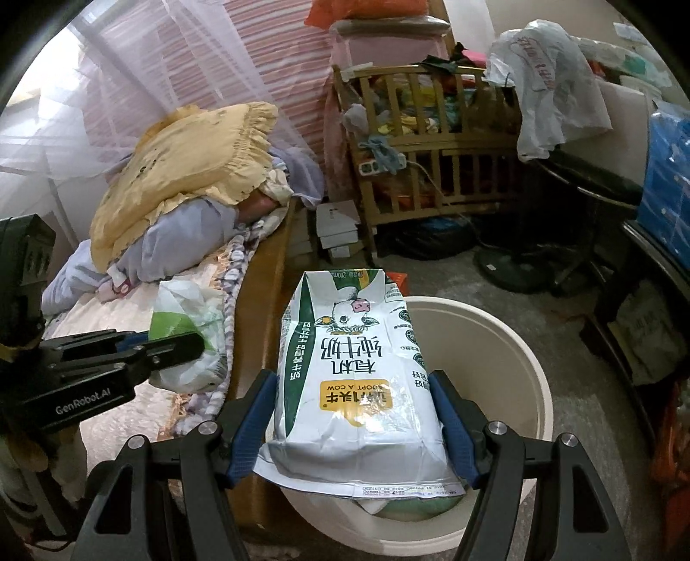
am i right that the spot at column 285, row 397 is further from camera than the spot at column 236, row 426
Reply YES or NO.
YES.
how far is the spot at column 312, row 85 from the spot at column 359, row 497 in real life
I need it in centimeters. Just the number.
168.9
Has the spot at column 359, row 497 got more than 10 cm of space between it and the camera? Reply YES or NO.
NO.
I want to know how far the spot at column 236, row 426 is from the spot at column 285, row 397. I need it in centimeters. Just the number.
2.6
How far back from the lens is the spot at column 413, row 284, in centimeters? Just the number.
103.2
